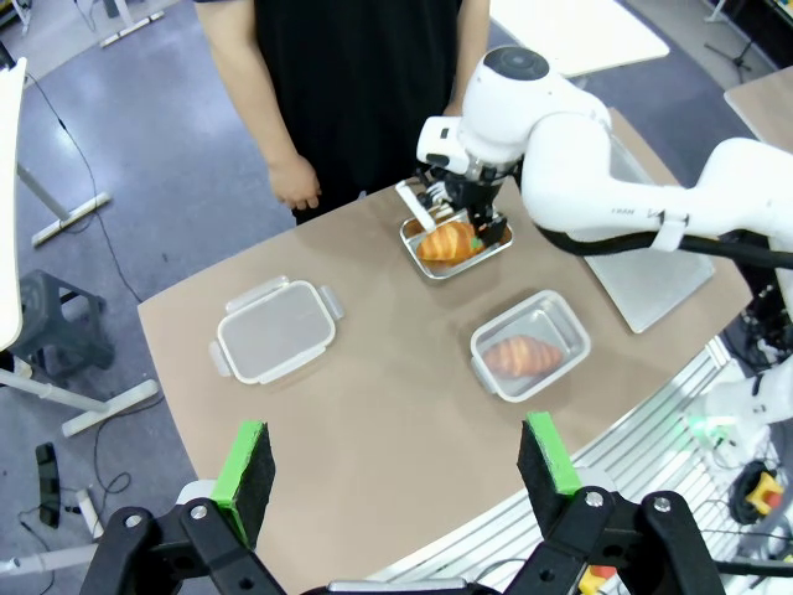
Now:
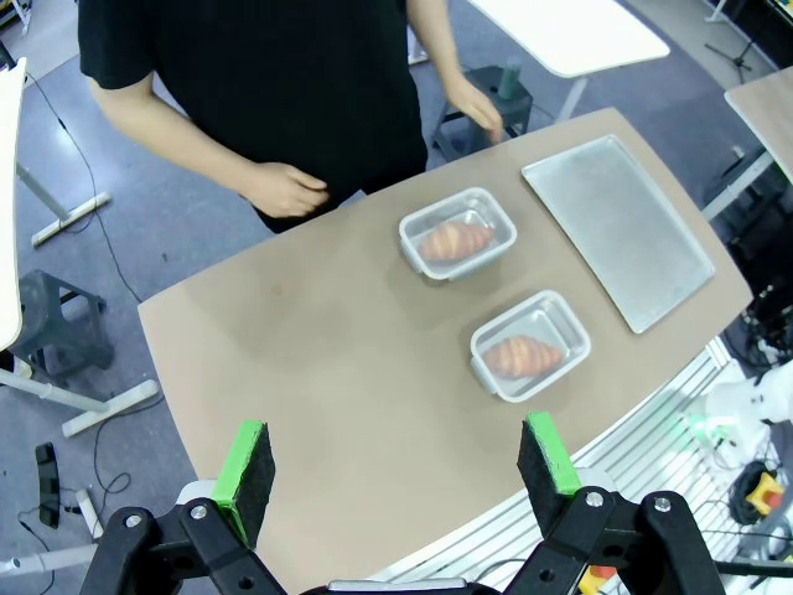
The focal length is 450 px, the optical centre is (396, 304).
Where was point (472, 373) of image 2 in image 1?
[472, 373]
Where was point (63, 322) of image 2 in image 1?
[63, 322]
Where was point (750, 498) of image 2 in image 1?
[749, 498]
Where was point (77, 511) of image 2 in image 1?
[77, 511]
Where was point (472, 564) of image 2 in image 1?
[472, 564]
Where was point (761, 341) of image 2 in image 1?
[761, 341]
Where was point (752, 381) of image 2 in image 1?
[752, 380]
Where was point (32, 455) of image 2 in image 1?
[33, 455]
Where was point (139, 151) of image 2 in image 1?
[139, 151]
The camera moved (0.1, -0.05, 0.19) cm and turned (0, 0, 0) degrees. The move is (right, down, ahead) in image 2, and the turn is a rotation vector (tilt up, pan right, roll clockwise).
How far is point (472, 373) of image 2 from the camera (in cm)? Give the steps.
In image 1: (472, 373)
Lens distortion: small
Corrected for the turn = (472, 373) rotated by (0, 0, 0) degrees = (472, 373)
Disparity in x = 472 − 472 = 0 px, too small to triangulate
Depth ≈ 74.1 cm
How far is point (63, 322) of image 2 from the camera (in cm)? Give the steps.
In image 1: (63, 322)
Lens distortion: too large to triangulate
Depth ≈ 130.9 cm
